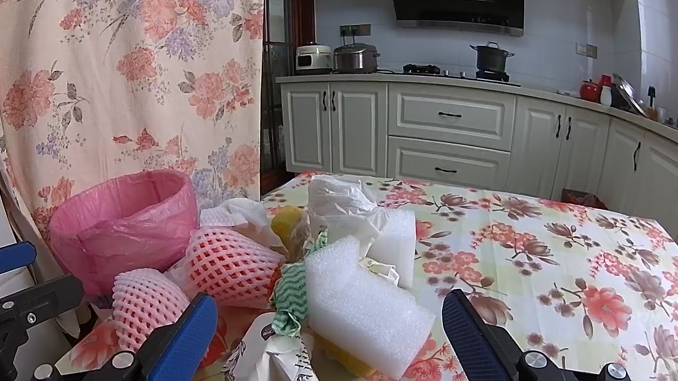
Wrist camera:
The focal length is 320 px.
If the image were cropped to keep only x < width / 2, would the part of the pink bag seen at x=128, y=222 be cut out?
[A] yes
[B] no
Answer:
[B] no
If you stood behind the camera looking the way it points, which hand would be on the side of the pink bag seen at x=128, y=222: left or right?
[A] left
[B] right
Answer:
[A] left
